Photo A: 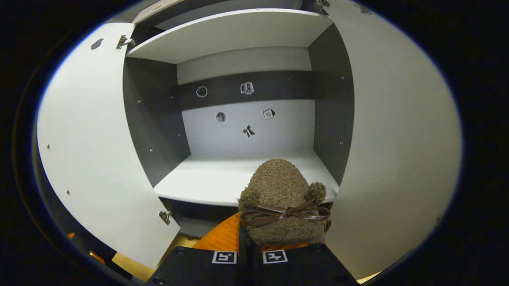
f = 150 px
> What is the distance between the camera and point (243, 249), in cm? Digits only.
7.2
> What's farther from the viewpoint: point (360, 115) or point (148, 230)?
point (148, 230)
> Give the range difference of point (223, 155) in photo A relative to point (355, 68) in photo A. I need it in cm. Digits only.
40.0
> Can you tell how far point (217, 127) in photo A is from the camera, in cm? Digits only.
53.7
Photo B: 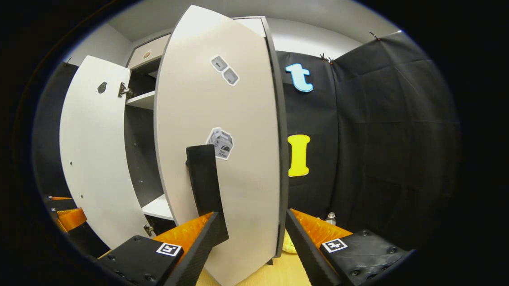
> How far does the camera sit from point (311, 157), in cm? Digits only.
99.7
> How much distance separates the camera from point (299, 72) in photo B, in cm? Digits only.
96.3
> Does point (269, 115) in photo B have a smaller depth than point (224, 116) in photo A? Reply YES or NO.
YES
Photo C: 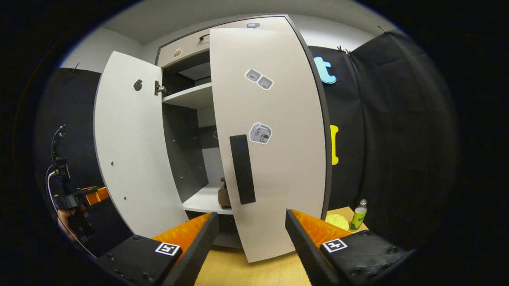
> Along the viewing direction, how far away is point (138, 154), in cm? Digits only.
29.1
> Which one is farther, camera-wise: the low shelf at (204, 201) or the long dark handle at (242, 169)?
low shelf
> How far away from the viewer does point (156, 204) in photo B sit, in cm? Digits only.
43.2
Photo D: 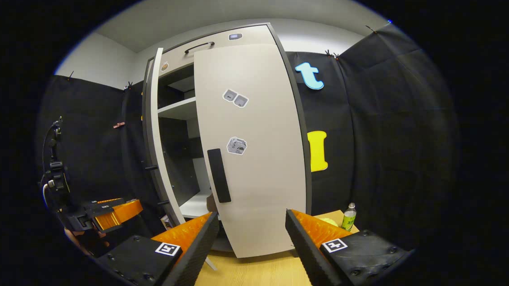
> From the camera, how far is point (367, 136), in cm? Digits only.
83.0
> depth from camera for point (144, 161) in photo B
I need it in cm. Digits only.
45.1
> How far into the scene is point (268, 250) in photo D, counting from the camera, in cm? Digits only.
37.6
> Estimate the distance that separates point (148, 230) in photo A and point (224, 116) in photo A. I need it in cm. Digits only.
49.8
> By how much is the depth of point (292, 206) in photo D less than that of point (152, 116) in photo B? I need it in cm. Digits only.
15.1
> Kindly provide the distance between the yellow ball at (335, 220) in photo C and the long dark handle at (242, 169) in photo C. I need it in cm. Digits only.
62.2
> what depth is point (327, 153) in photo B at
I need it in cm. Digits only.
100.7
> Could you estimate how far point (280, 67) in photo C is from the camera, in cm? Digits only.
31.1
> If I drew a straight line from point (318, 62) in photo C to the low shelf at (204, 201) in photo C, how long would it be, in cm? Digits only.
127.9
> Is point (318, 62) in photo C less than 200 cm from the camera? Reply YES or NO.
YES
